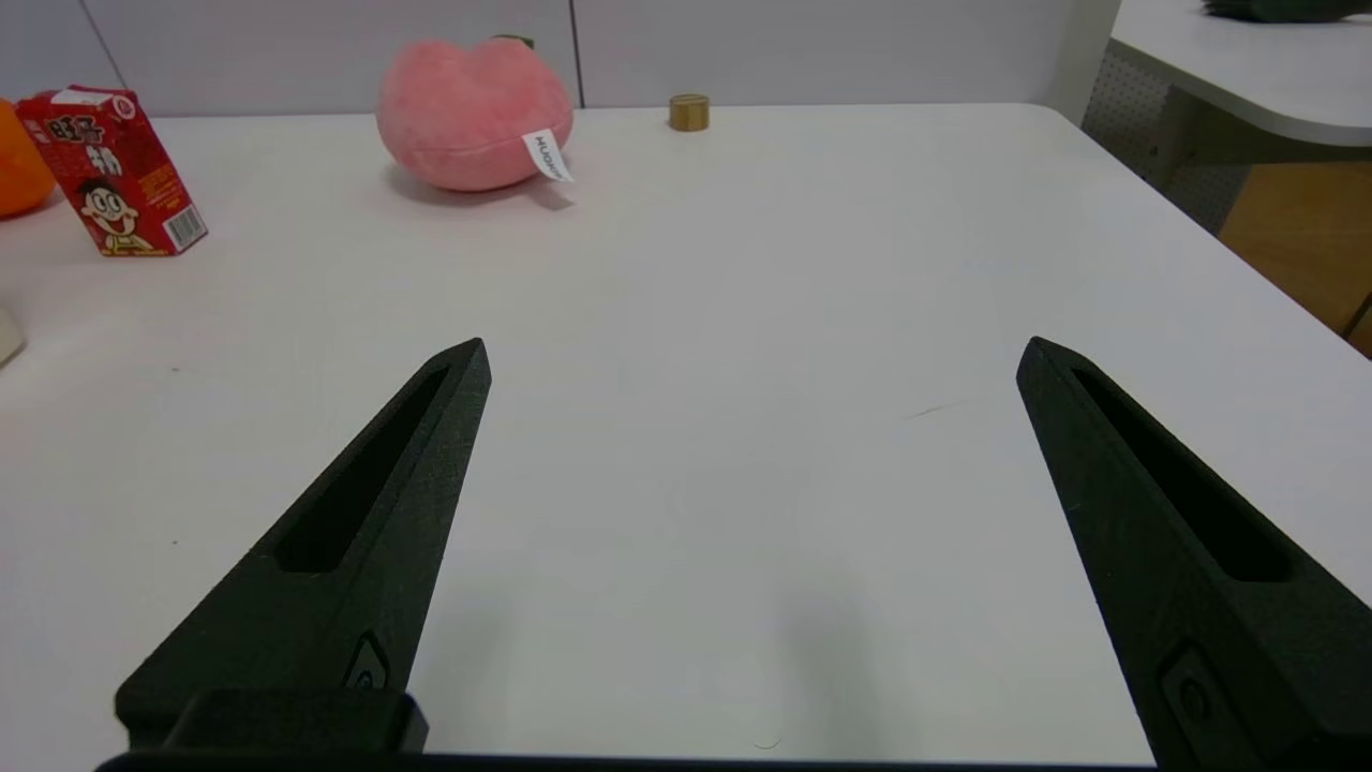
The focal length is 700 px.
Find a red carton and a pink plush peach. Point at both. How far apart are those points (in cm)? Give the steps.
Red carton: pixel (109, 171), depth ≈ 37.3 cm
Pink plush peach: pixel (477, 113), depth ≈ 40.8 cm
Gap across the image ≈ 19.4 cm
Depth gap = 40.8 − 37.3 = 3.5 cm
Straight-line distance = √(gap across the image² + depth gap²) = √(19.4² + 3.5²) = 19.7 cm
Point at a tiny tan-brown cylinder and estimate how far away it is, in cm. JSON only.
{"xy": [690, 113], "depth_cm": 54.0}
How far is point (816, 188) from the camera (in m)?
0.457
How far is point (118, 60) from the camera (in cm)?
59.5
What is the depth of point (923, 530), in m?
0.233
